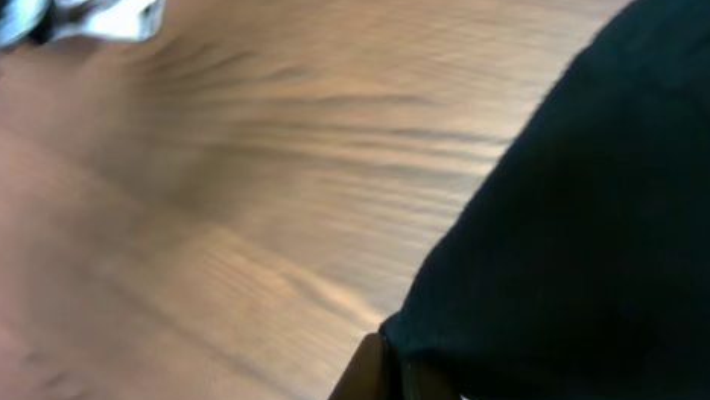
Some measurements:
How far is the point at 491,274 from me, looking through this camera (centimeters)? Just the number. 25.3
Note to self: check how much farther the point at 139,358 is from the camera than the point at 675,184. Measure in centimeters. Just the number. 17.1
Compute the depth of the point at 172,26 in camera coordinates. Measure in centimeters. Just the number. 36.7
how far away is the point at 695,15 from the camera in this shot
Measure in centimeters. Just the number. 20.3
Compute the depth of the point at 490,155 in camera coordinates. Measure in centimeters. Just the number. 25.3
